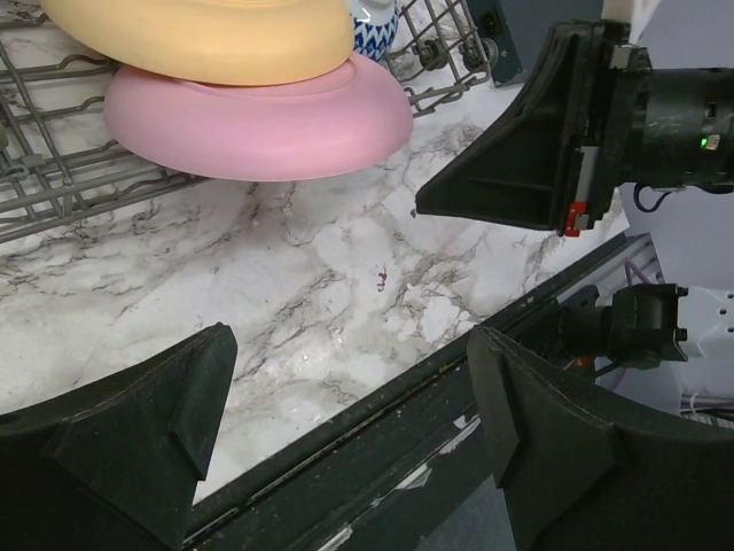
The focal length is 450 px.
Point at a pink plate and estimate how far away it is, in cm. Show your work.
Pixel: (335, 123)
Endpoints: (108, 129), (411, 112)
Size in the image = √((411 - 108)² + (129 - 112)²) = 303 px
Physical size ≈ 17.7 cm
Distance = focal length × physical size / size in the image = 450 × 17.7 / 303 = 26.3 cm
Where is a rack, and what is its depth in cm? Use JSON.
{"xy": [60, 180], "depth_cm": 29.1}
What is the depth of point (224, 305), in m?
0.343
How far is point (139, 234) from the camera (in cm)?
31.4
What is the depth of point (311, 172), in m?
0.237
